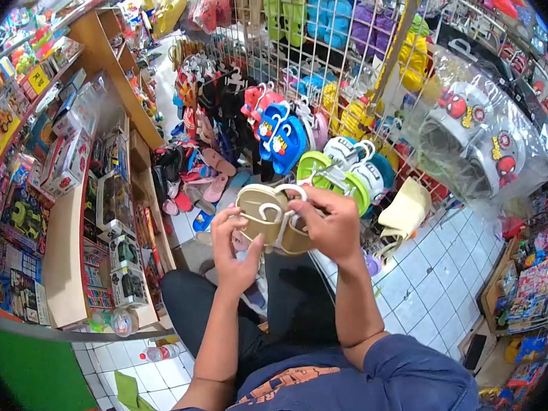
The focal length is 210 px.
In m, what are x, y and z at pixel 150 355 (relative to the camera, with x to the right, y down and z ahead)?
(-0.624, 0.769, 0.725)

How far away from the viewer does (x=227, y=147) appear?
1.119 meters

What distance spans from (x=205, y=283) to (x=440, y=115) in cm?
49.4

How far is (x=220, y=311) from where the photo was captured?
1.112 ft

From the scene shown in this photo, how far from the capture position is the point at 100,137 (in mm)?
788

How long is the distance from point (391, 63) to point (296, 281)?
1.865 feet

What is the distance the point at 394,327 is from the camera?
2.976ft

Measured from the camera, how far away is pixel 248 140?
1114 mm

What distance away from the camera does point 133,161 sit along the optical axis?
1.200 m

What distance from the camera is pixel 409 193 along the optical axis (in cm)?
40.4

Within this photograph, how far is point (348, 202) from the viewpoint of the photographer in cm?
25.8

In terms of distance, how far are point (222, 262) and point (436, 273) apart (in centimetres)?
136.3

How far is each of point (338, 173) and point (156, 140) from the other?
1466 mm

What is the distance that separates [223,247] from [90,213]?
2.269ft

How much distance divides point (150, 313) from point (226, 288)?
1.392 ft

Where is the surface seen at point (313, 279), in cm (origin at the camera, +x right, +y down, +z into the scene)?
(10.6, 19.9, 53.8)

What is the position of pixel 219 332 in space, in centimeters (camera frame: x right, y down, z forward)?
(-10.2, 24.1, 33.7)

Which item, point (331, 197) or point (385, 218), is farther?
point (385, 218)

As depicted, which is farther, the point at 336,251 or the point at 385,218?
the point at 385,218

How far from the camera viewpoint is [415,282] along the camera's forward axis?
999mm
